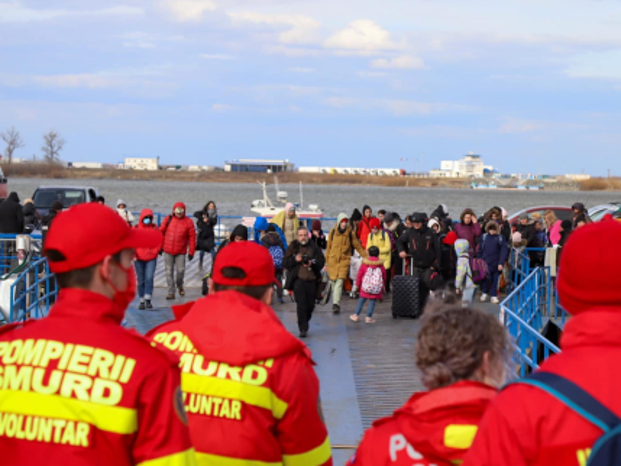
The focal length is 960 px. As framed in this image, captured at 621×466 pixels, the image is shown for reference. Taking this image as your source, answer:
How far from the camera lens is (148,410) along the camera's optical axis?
2674mm

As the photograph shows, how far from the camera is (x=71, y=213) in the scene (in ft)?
9.71

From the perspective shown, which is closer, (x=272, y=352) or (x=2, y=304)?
(x=272, y=352)

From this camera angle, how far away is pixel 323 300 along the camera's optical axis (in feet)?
58.5

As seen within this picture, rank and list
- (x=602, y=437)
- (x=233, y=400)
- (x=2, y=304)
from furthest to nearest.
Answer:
(x=2, y=304)
(x=233, y=400)
(x=602, y=437)

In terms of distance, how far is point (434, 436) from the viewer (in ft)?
8.47

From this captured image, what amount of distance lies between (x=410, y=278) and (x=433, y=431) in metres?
13.6

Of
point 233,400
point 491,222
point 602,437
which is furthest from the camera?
point 491,222

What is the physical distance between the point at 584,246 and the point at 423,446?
0.69 m

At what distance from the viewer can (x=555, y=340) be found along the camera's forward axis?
13446mm

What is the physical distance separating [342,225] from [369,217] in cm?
278

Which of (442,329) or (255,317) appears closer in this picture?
(442,329)

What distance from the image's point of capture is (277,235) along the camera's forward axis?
15.7 meters

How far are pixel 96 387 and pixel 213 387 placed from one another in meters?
0.93

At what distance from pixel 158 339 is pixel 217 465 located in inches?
22.4

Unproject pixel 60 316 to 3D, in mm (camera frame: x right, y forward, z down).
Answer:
(-737, 2849, 246)

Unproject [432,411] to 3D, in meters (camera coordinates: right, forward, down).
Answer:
(0.33, 2.58, 0.49)

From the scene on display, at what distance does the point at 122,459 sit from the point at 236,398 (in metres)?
0.88

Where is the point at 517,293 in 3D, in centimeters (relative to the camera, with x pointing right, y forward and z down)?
(257, 1174, 74)

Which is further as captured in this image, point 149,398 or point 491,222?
point 491,222

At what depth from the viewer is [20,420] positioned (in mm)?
2782

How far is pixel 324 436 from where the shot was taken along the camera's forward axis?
145 inches

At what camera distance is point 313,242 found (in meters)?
14.3
